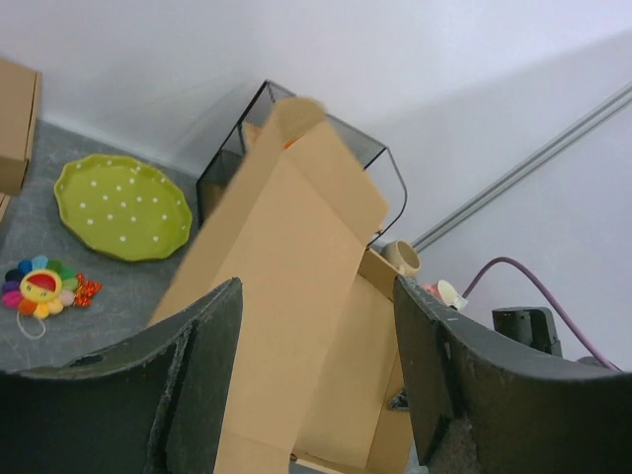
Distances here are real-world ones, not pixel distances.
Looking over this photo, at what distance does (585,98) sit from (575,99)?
0.90 inches

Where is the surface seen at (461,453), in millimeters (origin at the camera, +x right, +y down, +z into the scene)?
(29, 45, 79)

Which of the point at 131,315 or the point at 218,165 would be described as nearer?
the point at 131,315

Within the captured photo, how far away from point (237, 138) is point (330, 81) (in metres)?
0.19

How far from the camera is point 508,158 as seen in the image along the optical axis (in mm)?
923

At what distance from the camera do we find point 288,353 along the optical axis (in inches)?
15.64

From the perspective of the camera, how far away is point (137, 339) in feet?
0.29

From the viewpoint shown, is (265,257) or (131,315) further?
(131,315)

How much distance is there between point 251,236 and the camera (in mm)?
363

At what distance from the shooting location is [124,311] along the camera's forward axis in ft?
1.66

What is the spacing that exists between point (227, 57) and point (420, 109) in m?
0.38

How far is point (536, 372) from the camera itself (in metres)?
0.06

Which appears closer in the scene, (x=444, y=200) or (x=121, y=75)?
(x=121, y=75)

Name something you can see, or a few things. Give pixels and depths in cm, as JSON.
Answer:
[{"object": "raised panel", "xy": [287, 268], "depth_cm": 39.9}]

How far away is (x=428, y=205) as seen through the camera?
40.00 inches

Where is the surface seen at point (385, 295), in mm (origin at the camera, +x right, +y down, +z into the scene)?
(100, 90, 604)

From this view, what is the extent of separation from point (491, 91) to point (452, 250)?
0.44m

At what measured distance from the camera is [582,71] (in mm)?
759
